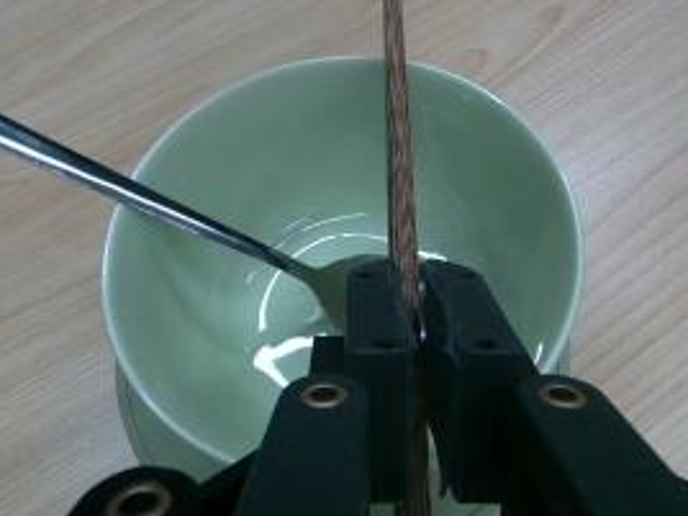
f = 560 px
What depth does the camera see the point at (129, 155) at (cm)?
24.8cm
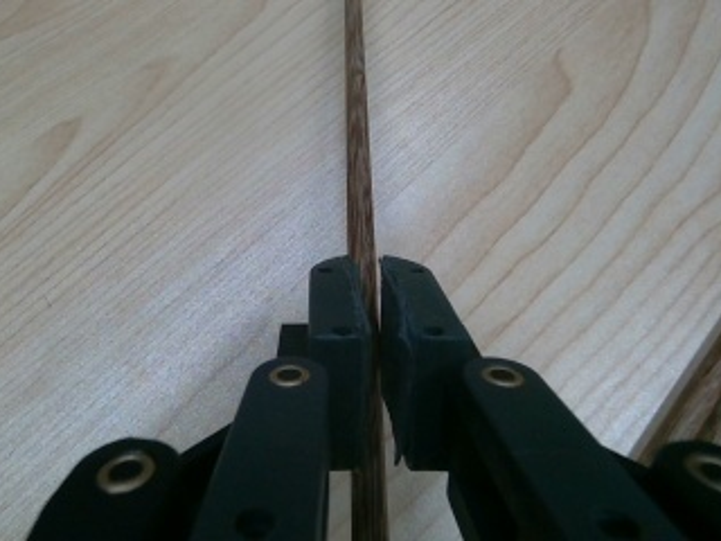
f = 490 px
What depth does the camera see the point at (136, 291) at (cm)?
12.9cm
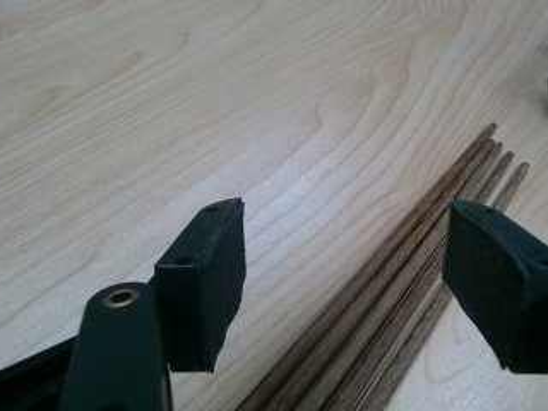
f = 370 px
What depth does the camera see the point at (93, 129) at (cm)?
18.9cm
